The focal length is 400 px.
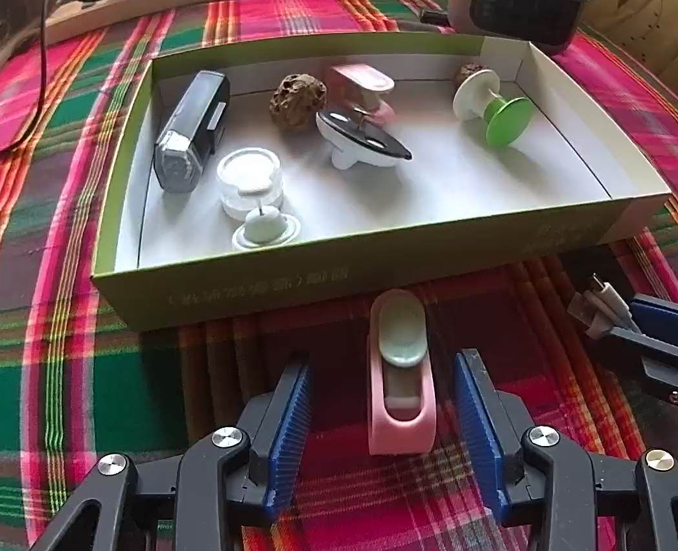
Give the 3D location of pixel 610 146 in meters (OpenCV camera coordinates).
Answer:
(0.146, -0.070, 0.171)

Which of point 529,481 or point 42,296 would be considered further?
point 42,296

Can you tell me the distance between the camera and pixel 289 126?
0.594 feet

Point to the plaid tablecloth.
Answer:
[27,369]

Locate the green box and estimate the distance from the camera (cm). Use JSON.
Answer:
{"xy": [254, 282], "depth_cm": 12.1}

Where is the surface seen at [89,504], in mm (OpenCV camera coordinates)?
(-50, 45, 58)

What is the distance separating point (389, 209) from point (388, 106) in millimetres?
66

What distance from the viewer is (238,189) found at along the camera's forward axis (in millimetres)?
148

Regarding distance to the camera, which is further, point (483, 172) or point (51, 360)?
point (483, 172)

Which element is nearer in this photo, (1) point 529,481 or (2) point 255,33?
(1) point 529,481

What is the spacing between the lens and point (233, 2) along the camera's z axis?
31.3cm

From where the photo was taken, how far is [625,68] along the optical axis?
12.25 inches

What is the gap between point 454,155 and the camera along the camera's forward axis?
19.0cm

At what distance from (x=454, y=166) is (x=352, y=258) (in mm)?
95

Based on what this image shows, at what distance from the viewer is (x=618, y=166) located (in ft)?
0.557

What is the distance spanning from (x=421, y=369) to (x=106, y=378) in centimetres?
11.0

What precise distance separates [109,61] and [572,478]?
1.202ft

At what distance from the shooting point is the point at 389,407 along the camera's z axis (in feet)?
0.347

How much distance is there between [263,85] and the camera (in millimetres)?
210
